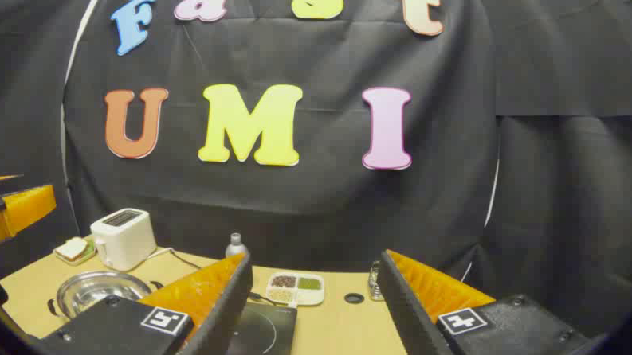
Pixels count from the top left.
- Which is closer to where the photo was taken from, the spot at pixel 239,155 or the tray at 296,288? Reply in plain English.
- The tray at 296,288 is closest.
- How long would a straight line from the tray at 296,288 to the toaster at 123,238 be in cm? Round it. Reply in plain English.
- Approximately 56 cm.
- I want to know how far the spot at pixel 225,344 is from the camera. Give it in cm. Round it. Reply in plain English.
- Estimated at 8 cm.
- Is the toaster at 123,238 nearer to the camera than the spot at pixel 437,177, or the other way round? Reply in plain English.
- I'd say the toaster at 123,238.
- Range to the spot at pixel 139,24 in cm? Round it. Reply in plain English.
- Around 76 cm.
